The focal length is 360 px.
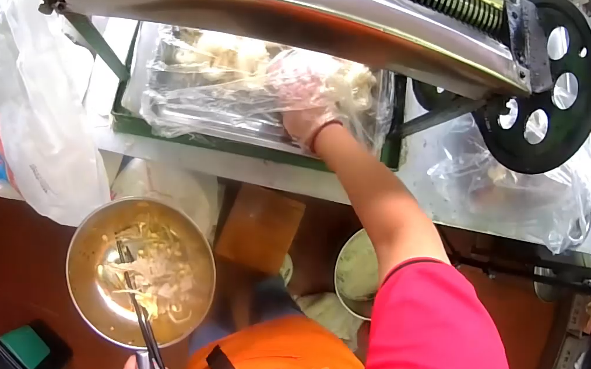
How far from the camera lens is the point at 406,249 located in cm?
39.3

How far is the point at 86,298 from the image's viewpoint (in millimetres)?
439

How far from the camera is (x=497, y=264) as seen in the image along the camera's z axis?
1259mm

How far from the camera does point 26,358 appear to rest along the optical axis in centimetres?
90.8

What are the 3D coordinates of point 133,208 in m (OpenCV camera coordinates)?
(-0.235, 0.036, 0.485)

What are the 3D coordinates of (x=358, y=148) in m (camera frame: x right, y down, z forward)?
(0.094, -0.052, 0.529)

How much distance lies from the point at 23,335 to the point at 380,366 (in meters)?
1.355

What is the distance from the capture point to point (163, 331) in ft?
1.628

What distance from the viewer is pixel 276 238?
1.172 metres

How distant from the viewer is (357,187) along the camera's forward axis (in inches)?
18.91

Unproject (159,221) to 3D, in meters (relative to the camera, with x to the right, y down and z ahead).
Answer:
(-0.202, 0.057, 0.507)

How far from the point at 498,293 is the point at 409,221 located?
1340 mm

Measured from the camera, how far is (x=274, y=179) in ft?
2.179

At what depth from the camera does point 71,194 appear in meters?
0.476
